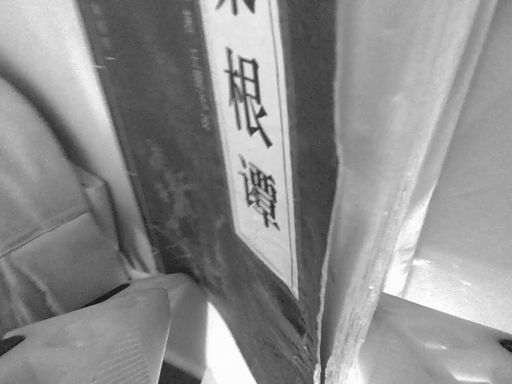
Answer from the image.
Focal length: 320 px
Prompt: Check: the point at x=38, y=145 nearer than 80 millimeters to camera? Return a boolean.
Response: False

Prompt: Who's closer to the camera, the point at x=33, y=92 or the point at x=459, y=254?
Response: The point at x=459, y=254

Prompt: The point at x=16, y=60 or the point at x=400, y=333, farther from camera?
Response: The point at x=16, y=60

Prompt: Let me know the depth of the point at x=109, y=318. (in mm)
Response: 72 millimeters

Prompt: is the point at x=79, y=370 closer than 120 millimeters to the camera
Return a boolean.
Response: True

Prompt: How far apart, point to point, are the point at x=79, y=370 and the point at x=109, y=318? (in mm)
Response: 18 millimeters

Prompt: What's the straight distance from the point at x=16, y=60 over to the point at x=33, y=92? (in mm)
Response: 18 millimeters

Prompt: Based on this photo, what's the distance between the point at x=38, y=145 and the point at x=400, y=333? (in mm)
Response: 194 millimeters

